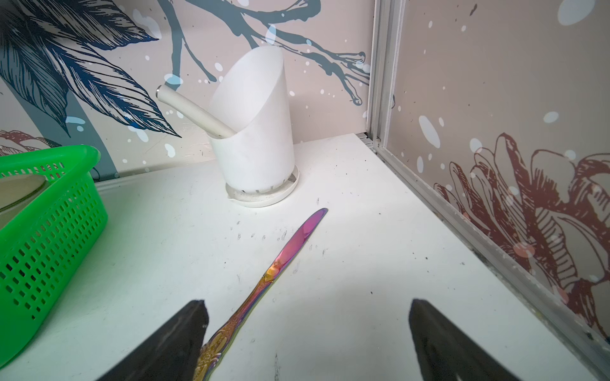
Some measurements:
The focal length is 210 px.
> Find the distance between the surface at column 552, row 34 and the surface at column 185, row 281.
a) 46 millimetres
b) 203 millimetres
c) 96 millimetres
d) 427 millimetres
d) 427 millimetres
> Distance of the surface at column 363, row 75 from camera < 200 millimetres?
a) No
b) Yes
a) No
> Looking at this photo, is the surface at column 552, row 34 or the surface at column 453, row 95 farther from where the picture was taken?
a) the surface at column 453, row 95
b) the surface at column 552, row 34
a) the surface at column 453, row 95
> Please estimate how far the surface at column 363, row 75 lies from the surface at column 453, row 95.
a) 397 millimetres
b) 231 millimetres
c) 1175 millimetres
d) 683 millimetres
b) 231 millimetres
